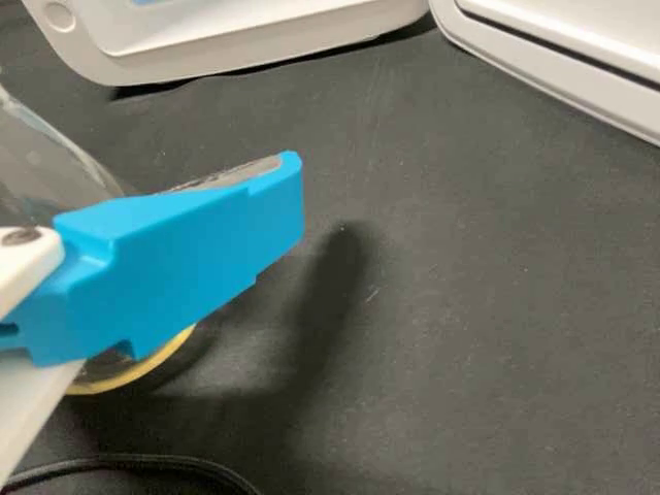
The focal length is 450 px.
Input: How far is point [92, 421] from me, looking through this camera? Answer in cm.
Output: 17.0 cm
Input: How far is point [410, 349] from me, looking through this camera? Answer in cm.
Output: 16.3 cm
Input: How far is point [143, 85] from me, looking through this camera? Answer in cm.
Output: 34.7 cm
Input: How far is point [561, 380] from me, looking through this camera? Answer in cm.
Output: 14.6 cm
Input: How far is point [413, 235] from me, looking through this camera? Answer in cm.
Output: 19.8 cm
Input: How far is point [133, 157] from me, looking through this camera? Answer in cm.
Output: 28.5 cm
